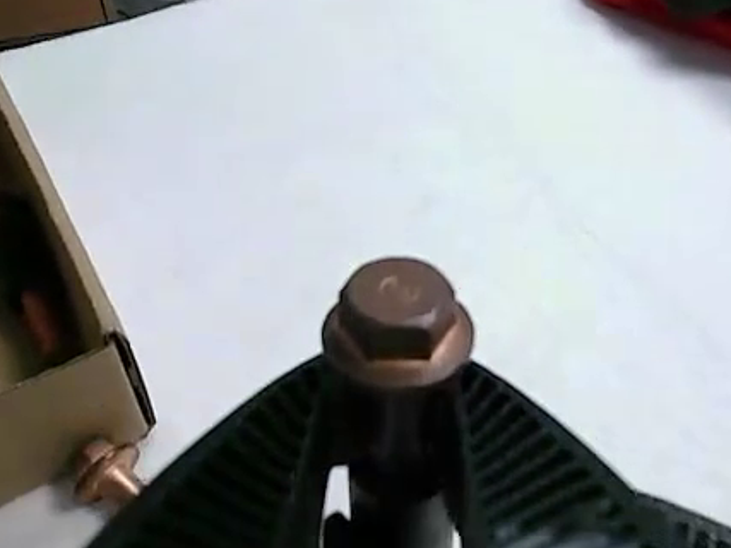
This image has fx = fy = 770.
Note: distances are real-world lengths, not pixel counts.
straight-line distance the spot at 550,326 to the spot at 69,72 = 0.251 m
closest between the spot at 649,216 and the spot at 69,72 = the spot at 649,216
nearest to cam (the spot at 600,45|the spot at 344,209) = the spot at 344,209
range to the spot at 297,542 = 0.095 m
